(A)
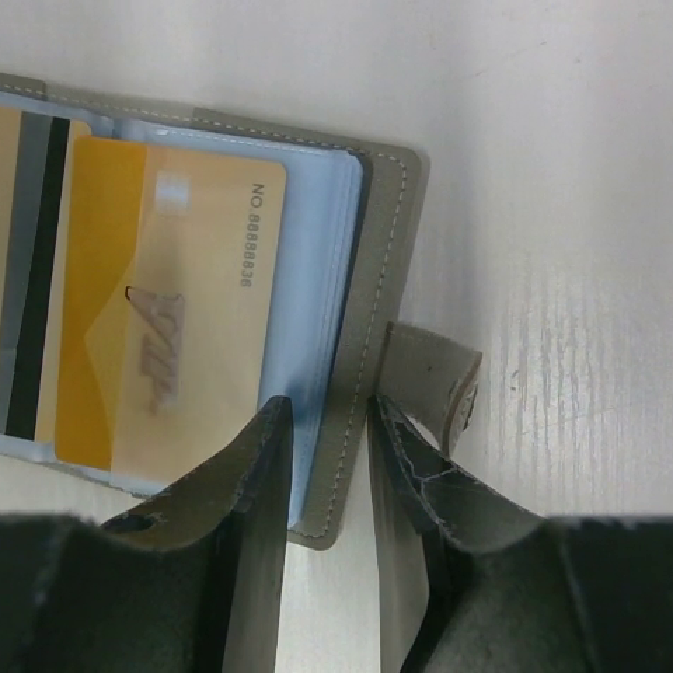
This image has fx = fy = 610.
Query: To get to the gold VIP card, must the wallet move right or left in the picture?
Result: Right.
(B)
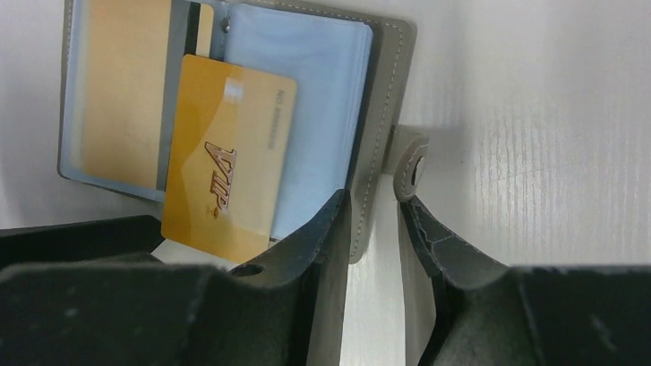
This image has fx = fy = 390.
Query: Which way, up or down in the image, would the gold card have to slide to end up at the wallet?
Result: Up.
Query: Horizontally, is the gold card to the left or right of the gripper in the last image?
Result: Left.
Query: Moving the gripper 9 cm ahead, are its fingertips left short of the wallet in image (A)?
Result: No.
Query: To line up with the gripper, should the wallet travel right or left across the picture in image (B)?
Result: Right.
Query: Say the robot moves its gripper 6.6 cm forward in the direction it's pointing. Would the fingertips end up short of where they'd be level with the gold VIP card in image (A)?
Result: No.
